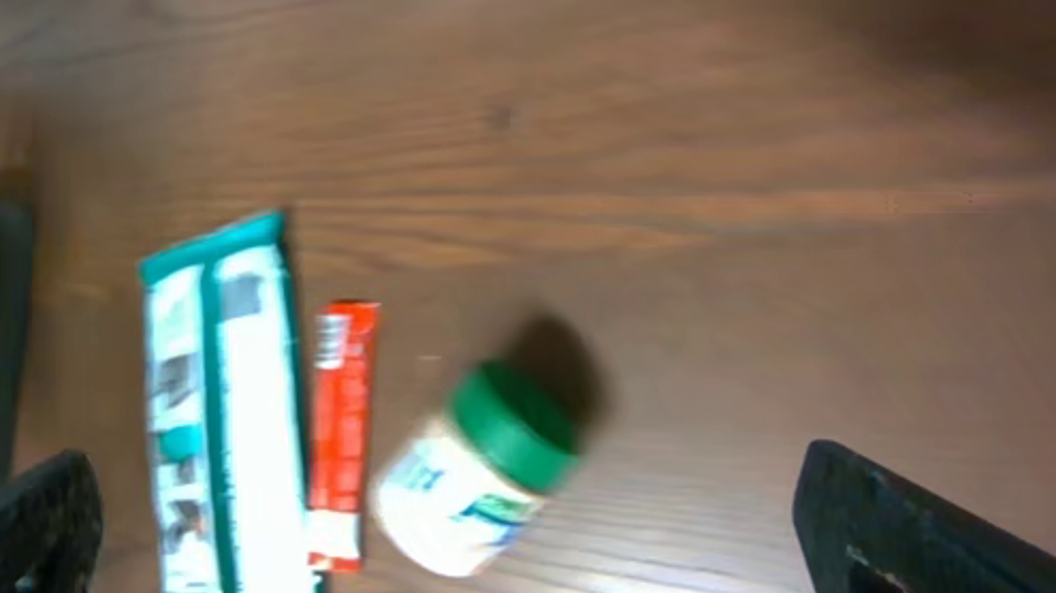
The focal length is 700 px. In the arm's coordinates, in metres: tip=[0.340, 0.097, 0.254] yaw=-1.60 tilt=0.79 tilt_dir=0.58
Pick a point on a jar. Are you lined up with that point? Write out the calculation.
Jar: pixel (476, 470)
Where the gripper would land if it went straight down: (721, 430)
Error right in the picture ≈ -0.095 m
Error up in the picture ≈ -0.019 m
Picture right, in the arm's axes = (cos(yaw), sin(yaw)) = (cos(-1.60), sin(-1.60)) = (-0.029, -1.000)
Picture up, in the arm's axes = (-sin(yaw), cos(yaw)) = (1.000, -0.029)
Move = error right * picture right + error up * picture up = -0.095 * (-0.029, -1.000) + (-0.019) * (1.000, -0.029) = (-0.016, 0.096) m
Target = tip + move = (0.340, 0.097) + (-0.016, 0.096) = (0.324, 0.193) m
Length of the move = sqrt((-0.016)^2 + 0.096^2) = 0.097 m
Lined up (within 0.02 m)? 0.097 >= 0.02, so no
